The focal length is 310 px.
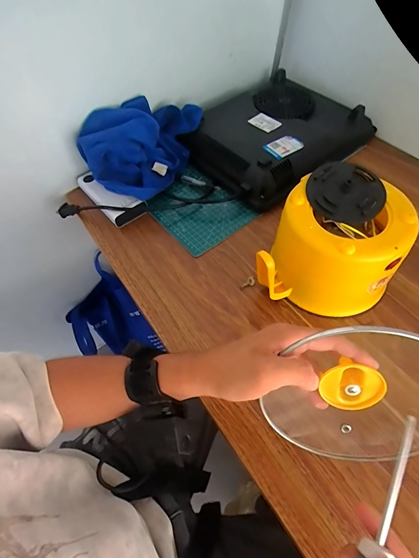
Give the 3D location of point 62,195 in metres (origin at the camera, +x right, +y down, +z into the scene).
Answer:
(-0.287, -0.163, 0.597)

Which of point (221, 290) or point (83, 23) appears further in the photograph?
point (221, 290)

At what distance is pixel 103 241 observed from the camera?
0.521m

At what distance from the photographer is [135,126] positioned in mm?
518

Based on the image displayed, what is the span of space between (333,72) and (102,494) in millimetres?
949

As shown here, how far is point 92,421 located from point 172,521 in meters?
0.204

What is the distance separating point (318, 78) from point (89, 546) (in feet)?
3.127

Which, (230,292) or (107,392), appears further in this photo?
(230,292)

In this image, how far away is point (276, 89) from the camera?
676 mm

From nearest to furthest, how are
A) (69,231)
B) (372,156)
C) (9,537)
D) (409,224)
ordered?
(9,537), (409,224), (372,156), (69,231)

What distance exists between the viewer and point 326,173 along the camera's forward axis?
399 millimetres

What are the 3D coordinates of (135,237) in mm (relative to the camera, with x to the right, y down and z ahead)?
(-126, -70, 520)

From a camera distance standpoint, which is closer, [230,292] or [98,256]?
[230,292]

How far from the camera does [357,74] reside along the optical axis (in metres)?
0.747

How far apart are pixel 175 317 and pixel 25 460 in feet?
0.750

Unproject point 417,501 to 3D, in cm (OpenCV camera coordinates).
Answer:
(20.9, 22.4, 30.8)

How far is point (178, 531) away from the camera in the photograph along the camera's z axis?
1.320 ft

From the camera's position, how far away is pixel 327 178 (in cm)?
39.7

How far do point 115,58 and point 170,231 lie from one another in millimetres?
257

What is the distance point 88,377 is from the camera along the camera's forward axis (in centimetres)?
30.2

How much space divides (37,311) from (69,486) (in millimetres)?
641

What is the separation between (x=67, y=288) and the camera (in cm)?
84.3

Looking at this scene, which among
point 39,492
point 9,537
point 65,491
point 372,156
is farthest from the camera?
point 372,156
